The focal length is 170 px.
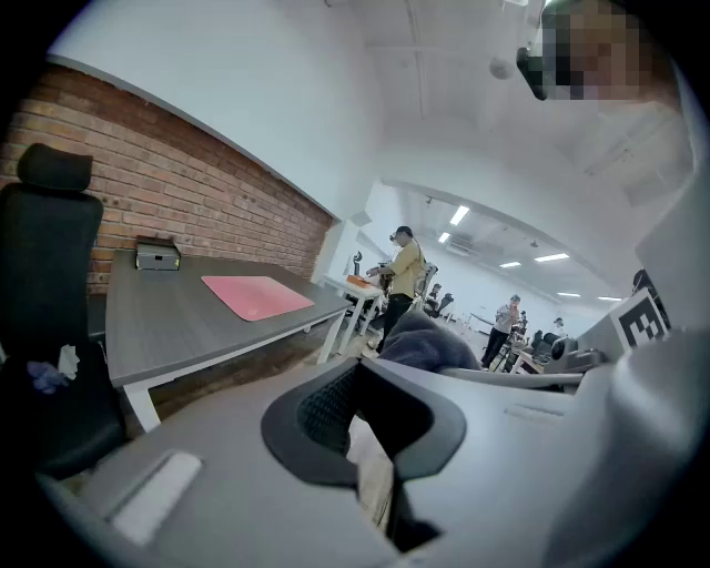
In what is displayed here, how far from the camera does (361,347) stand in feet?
6.84

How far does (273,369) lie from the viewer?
1.21m

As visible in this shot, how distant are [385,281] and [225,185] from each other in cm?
202.8

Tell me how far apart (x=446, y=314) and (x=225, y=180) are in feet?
20.03

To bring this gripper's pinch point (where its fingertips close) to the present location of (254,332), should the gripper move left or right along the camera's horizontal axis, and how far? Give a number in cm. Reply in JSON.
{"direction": "left", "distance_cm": 32.1}

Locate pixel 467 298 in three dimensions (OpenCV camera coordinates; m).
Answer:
(3.723, 0.642, 5.021)

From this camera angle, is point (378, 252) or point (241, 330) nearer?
point (241, 330)

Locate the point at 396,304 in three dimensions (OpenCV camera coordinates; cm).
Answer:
(45.6, 28.2, 187.5)

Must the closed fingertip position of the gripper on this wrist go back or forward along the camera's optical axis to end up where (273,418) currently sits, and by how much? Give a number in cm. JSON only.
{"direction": "back", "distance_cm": 6.5}

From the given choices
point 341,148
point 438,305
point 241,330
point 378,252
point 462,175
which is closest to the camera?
point 241,330

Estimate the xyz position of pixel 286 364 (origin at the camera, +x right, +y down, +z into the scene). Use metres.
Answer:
(-0.624, 0.756, 1.339)

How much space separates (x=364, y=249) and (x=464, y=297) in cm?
413.3

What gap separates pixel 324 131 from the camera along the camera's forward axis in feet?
3.50

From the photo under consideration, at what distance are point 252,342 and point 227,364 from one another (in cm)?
104.9

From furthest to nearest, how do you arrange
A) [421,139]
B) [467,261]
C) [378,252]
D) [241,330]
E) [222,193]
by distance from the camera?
[467,261] > [378,252] > [421,139] > [222,193] > [241,330]

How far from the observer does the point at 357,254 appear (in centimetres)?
278.6

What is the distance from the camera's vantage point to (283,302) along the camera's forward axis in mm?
743

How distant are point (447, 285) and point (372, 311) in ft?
13.07

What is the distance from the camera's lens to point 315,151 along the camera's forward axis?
110.2 centimetres

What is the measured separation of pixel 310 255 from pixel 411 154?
173.7 cm

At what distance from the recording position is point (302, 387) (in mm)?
68

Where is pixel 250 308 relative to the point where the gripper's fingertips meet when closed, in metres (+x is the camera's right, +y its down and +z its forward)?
(-0.406, 0.055, 0.451)

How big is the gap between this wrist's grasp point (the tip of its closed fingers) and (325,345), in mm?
1266

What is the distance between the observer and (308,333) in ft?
6.59

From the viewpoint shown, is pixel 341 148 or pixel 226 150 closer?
pixel 226 150

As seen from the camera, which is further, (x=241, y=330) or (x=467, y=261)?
(x=467, y=261)

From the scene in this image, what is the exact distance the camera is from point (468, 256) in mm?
5059
